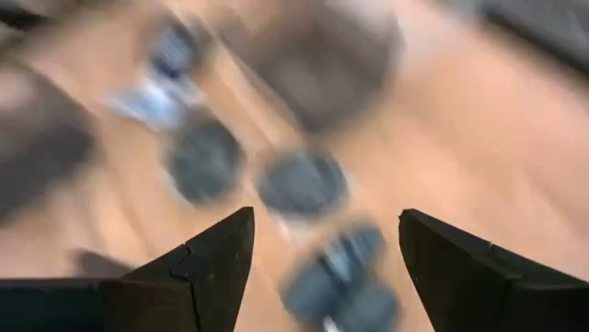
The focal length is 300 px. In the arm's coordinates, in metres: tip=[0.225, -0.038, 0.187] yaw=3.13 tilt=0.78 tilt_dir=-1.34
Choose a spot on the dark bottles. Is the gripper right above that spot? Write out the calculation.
Dark bottles: at (342, 275)
Going straight down, the gripper lands at: (353, 263)
Error right in the image ≈ -0.011 m
Error up in the image ≈ -0.011 m
Image right, in the arm's axes = (cos(yaw), sin(yaw)) = (cos(3.13), sin(3.13)) = (-1.000, 0.012)
Image up, in the arm's axes = (-sin(yaw), cos(yaw)) = (-0.012, -1.000)
Move = error right × image right + error up × image up = -0.011 × (-1.000, 0.012) + (-0.011) × (-0.012, -1.000) = (0.011, 0.011) m
New position = tip + move = (0.225, -0.038) + (0.011, 0.011) = (0.236, -0.027) m
Length of the move = √(0.011² + 0.011²) = 0.016 m
Lined up (within 0.02 m)? 0.016 < 0.02, so yes
